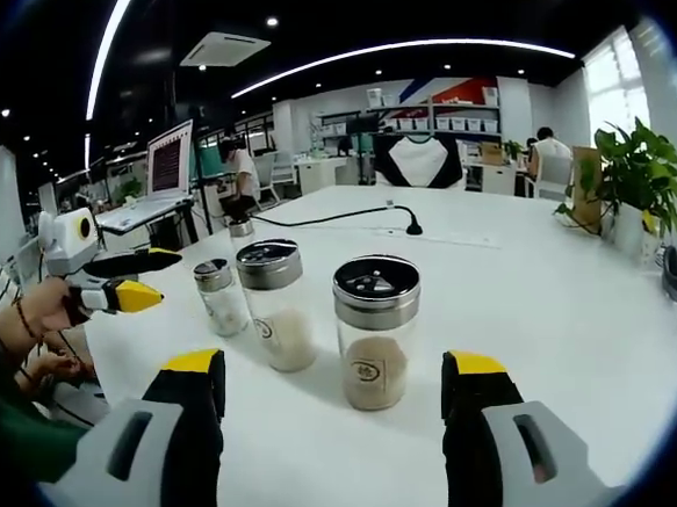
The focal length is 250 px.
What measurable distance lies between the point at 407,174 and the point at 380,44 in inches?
119.84

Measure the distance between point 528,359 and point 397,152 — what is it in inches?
47.49

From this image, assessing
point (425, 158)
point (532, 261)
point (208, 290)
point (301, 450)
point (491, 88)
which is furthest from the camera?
point (491, 88)

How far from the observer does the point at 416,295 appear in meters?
0.14

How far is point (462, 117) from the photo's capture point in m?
3.80

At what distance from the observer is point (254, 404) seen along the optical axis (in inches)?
7.15

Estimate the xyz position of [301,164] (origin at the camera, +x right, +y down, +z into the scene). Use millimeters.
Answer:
(-544, -1313, 3408)

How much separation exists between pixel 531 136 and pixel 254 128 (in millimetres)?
6467

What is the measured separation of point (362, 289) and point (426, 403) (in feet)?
0.43

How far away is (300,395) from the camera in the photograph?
0.634ft

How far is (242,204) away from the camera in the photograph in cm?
213.7

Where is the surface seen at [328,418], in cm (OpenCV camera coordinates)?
(-0.8, 13.7, 16.9)

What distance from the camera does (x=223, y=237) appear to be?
0.62 metres

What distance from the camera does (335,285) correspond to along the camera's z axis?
0.14 m

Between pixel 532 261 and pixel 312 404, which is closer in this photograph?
pixel 312 404

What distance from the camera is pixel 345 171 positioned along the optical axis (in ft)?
12.88

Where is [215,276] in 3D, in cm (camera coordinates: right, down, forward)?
(-13.1, 2.6, 23.7)

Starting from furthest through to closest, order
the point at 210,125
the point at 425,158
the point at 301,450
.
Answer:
the point at 210,125
the point at 425,158
the point at 301,450

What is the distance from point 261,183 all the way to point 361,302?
262.7 centimetres

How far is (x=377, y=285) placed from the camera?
0.446ft

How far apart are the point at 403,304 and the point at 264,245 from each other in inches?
5.04

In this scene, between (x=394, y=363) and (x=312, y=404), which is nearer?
(x=394, y=363)

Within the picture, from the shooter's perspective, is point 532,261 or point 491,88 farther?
point 491,88
